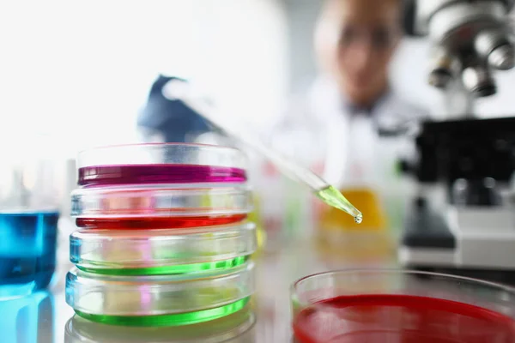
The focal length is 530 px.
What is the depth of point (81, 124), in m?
0.515
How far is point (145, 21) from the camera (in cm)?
63.7
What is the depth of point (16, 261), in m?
0.311
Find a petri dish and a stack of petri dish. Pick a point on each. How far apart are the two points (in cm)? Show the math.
Petri dish: at (159, 296), depth ~ 25.0 cm
Stack of petri dish: at (160, 236), depth ~ 25.4 cm
Gap across the image ~ 2.8 cm
Depth gap = 25.4 - 25.0 = 0.4 cm
Total distance = sqrt(gap across the image**2 + depth gap**2) = sqrt(2.8**2 + 0.4**2) = 2.8 cm
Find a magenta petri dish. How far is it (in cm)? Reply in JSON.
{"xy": [160, 164], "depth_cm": 26.4}
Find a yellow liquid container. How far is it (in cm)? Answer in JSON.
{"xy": [356, 233], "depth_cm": 52.6}
